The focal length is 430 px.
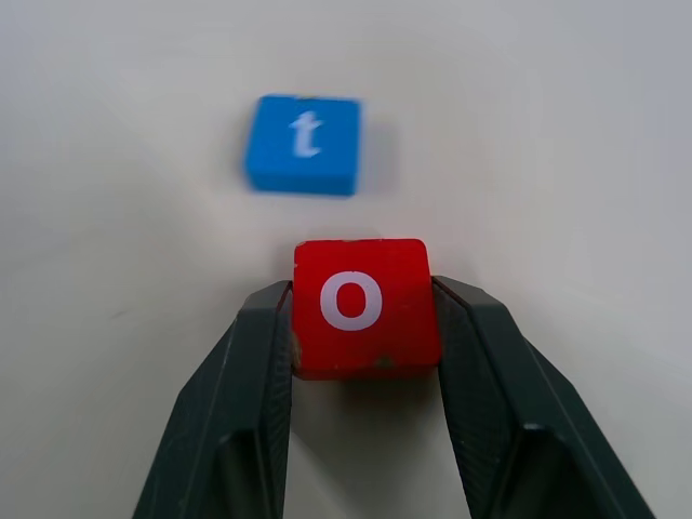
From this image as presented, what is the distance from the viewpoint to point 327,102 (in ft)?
0.396

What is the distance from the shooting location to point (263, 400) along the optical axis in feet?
0.202

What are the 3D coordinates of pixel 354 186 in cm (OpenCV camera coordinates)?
(0.4, -2.0, 11.5)

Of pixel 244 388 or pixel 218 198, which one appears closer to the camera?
pixel 244 388

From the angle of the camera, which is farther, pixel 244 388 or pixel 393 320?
pixel 393 320

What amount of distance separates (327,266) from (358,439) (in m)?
0.039

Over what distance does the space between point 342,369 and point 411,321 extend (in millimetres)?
18

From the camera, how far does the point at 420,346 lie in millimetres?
89

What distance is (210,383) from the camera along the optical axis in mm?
65

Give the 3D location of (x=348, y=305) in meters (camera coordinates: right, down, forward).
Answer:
(0.002, 0.010, 0.094)

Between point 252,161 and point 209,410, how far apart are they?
69mm

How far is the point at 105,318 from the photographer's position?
0.101m

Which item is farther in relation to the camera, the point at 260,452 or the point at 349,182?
the point at 349,182

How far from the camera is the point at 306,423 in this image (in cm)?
9.7

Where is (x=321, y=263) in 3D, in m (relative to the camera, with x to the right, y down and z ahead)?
(-0.004, 0.001, 0.099)

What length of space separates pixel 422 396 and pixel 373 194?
2.16 inches

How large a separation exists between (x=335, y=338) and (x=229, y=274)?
0.119ft

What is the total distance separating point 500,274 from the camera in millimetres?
112

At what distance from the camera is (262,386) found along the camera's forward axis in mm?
63

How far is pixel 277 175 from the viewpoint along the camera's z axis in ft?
0.366

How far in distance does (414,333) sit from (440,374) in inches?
0.40
